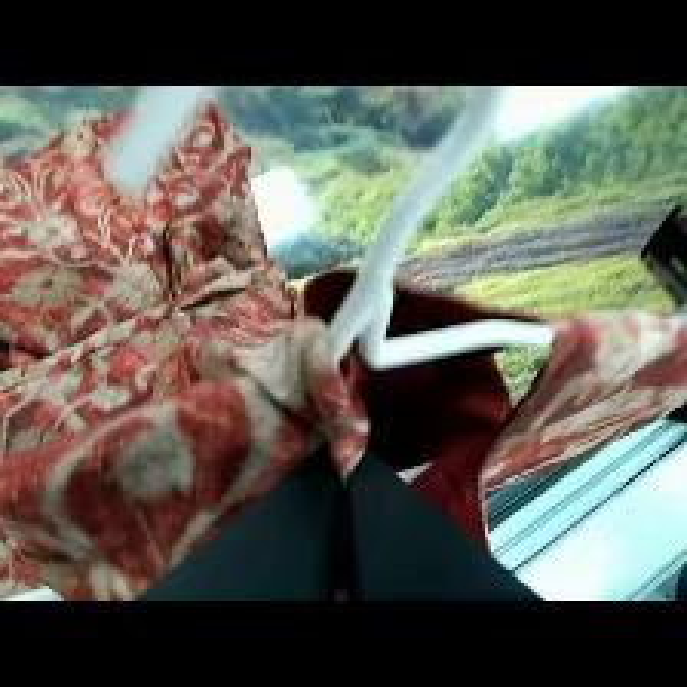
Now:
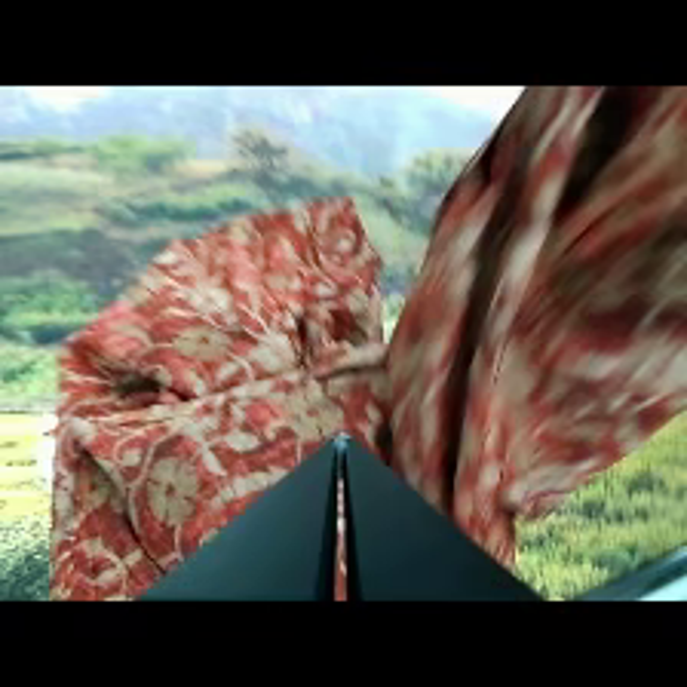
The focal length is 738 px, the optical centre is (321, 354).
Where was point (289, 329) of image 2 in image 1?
[149, 255]
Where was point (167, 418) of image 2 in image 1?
[18, 384]
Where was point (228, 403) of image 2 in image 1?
[87, 354]
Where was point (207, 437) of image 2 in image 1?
[68, 398]
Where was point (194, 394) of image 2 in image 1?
[47, 349]
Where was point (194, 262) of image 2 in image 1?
[28, 187]
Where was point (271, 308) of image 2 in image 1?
[125, 232]
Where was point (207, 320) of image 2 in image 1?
[50, 259]
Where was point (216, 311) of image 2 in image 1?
[61, 245]
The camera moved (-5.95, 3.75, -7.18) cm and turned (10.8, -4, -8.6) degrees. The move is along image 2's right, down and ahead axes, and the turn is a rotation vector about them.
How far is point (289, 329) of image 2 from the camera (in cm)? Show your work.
In image 1: (149, 255)
Lens distortion: small
With the camera's turn undone = (149, 255) rotated by (-10.8, 4, 8.6) degrees = (210, 374)
Disparity in x = 210 − 289 = -79 px
Pixels from centre = 210 − 321 = -111 px
Depth = (focal length × move right − pixels from centre × move ahead) ÷ disparity = (738 × (-5.95) − (-111) × (-7.18)) ÷ (-79) = (-4391.1 − 796.98) ÷ (-79) = -5188.08 ÷ (-79) = 65.7 cm
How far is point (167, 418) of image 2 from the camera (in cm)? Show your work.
In image 1: (18, 384)
Lens distortion: small
With the camera's turn undone = (18, 384) rotated by (-10.8, 4, 8.6) degrees = (60, 481)
Disparity in x = 60 − 167 = -107 px
Pixels from centre = 60 − 321 = -261 px
Depth = (focal length × move right − pixels from centre × move ahead) ÷ disparity = (738 × (-5.95) − (-261) × (-7.18)) ÷ (-107) = (-4391.1 − 1873.98) ÷ (-107) = -6265.08 ÷ (-107) = 58.6 cm
